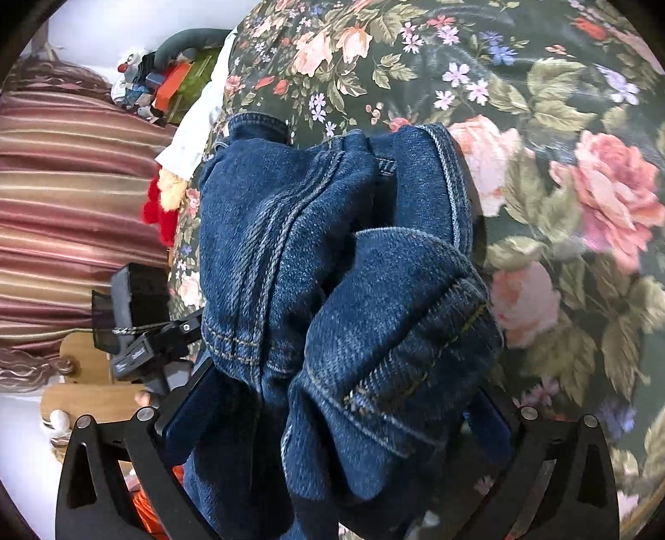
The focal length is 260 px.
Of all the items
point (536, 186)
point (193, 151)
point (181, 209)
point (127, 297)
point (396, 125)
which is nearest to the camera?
point (536, 186)

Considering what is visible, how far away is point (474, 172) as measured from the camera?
0.102m

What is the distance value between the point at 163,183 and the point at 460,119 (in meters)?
0.662

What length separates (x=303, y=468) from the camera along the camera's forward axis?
2.39 inches

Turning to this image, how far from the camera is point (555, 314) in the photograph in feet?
0.247

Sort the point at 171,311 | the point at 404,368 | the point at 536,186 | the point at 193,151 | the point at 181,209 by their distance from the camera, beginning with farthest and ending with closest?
the point at 193,151, the point at 181,209, the point at 171,311, the point at 536,186, the point at 404,368

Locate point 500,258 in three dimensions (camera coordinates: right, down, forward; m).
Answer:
(0.073, -0.006, 0.097)

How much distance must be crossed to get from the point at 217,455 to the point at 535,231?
0.160 metres

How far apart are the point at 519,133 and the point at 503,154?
0.014m

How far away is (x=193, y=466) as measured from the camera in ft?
0.224

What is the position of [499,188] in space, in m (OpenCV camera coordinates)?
(0.074, -0.037, 0.095)

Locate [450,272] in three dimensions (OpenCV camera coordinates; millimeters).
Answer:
(32, 0, 66)

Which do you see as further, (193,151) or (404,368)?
(193,151)

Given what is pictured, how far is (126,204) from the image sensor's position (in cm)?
129.0

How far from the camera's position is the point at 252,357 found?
7.9 cm

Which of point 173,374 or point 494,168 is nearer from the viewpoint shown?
point 494,168

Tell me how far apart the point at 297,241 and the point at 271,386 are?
0.161 ft

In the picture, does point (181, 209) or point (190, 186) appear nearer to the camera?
point (190, 186)

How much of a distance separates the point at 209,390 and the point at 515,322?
0.127 m

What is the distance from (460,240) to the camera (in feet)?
0.290

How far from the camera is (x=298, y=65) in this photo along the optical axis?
7.15 inches

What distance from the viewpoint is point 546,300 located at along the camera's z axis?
0.079m
